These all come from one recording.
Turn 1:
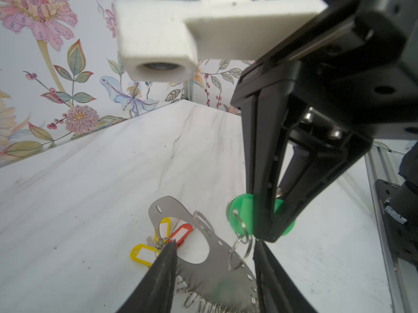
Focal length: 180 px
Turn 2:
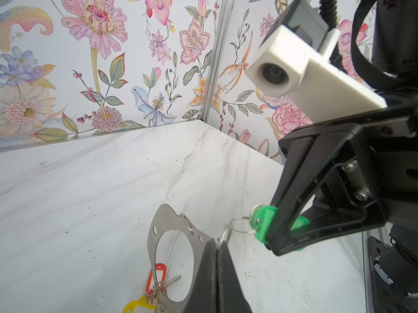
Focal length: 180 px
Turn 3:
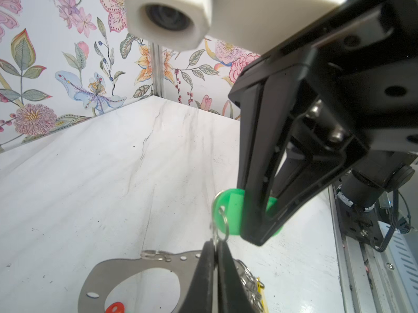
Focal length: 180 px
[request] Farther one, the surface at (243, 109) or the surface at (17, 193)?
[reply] The surface at (17, 193)
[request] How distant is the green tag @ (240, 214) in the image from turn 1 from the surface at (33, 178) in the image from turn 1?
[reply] 468 millimeters
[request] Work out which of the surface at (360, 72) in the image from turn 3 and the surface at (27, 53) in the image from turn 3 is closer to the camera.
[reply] The surface at (360, 72) in the image from turn 3
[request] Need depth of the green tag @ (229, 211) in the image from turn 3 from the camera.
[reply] 91 millimeters
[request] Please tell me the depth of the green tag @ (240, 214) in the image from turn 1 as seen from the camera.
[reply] 101 millimeters
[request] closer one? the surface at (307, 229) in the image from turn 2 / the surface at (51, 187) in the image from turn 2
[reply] The surface at (307, 229) in the image from turn 2
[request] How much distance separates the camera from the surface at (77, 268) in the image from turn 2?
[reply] 253 millimeters
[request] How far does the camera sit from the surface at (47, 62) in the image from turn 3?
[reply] 470 millimeters
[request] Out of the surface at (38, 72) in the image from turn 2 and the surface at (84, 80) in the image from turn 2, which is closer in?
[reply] The surface at (38, 72) in the image from turn 2
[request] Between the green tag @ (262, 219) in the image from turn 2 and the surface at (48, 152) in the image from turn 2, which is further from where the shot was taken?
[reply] The surface at (48, 152) in the image from turn 2
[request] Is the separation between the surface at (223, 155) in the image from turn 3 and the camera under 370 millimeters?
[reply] No
